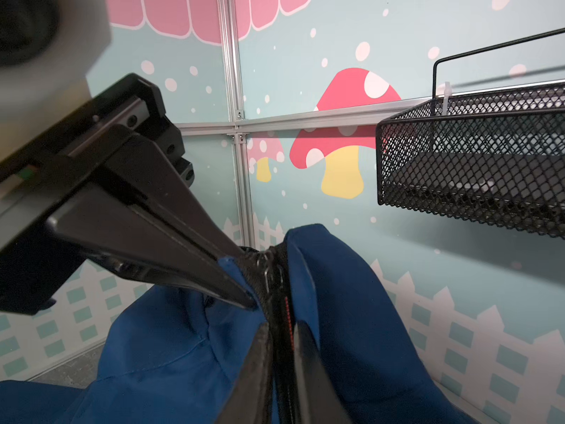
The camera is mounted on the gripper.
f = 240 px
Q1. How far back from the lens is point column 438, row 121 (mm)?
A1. It's 193 millimetres away.

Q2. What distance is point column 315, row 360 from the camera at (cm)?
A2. It's 7.6 centimetres away.

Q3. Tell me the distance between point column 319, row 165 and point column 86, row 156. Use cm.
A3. That's roughly 48.6 centimetres.

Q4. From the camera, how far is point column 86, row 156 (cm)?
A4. Maybe 8.9 centimetres.

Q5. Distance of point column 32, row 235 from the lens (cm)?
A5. I'd say 7.8 centimetres.

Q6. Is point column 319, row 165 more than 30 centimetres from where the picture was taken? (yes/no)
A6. Yes.

